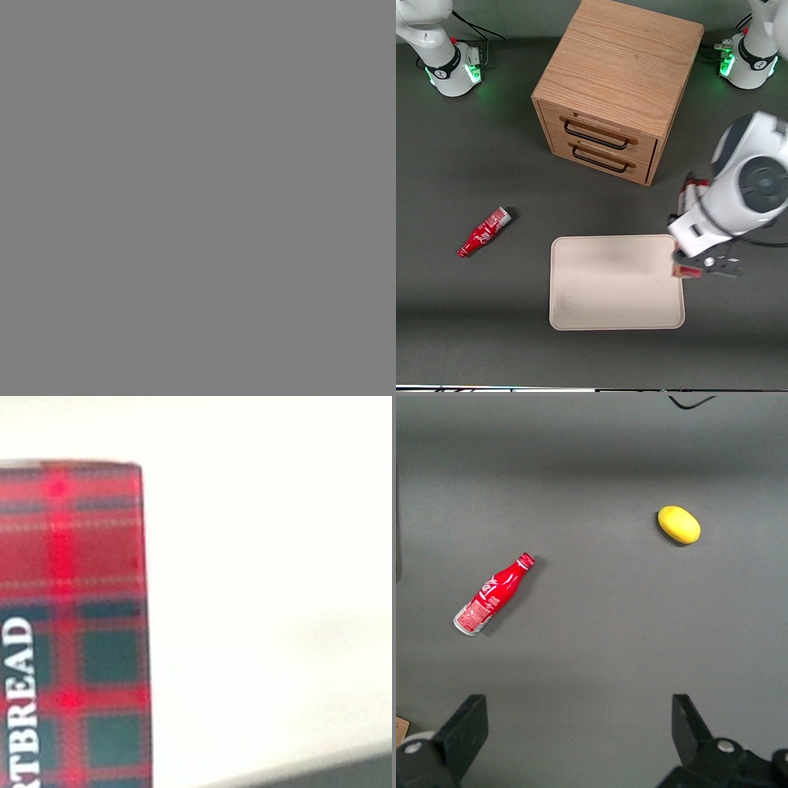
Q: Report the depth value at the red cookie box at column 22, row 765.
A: 10.4 cm.
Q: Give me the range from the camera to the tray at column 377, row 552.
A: 43.9 cm.
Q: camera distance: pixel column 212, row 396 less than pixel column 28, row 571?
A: No.
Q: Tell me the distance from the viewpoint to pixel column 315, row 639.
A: 43.5 cm.
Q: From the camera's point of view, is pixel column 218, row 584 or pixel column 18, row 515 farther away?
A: Pixel column 218, row 584.
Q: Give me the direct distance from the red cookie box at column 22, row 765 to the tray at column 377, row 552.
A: 36.0 cm.
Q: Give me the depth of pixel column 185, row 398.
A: 41.4 cm.
